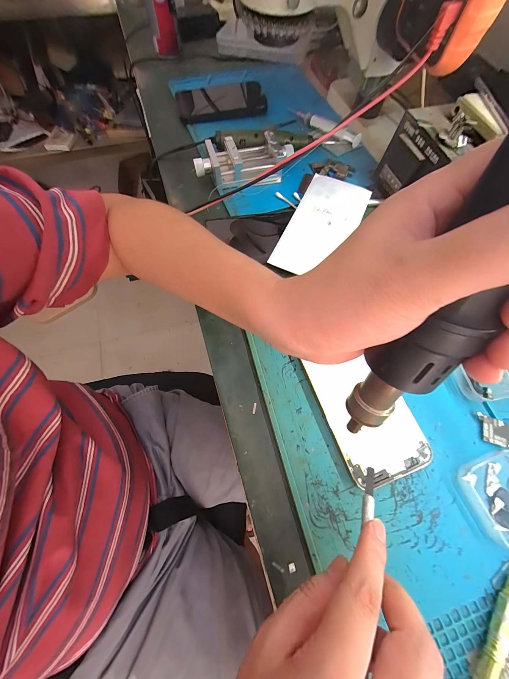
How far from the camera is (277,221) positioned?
33.0 cm

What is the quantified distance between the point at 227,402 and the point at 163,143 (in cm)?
49.9

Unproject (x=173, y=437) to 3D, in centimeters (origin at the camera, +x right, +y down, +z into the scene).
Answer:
(-13.5, 16.2, 38.9)

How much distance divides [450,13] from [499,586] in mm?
436

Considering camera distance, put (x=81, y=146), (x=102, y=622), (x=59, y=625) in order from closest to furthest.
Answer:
(x=59, y=625) < (x=102, y=622) < (x=81, y=146)

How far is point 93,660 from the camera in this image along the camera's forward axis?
0.916ft

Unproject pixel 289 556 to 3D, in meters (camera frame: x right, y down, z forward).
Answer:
(0.028, 0.172, 0.186)

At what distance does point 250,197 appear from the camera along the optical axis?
32.5cm

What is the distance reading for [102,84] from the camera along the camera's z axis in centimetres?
67.9

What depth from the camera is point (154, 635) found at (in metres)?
0.327

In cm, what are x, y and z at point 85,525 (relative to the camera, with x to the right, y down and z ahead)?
(-17.7, 19.4, 24.5)

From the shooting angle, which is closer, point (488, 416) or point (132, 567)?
point (488, 416)

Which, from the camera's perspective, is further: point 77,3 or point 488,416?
point 77,3

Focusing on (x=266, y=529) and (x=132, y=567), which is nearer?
(x=266, y=529)

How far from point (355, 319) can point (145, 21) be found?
25.43 inches

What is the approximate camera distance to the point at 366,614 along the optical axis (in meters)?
0.116

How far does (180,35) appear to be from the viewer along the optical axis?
0.413 m

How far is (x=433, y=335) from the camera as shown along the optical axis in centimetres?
9.6

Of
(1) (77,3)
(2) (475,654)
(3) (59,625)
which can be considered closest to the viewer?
(2) (475,654)

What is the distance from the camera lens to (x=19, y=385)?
20.8cm

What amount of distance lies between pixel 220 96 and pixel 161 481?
0.806 meters

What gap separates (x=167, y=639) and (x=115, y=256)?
51.6 cm

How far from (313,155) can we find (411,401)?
366 mm
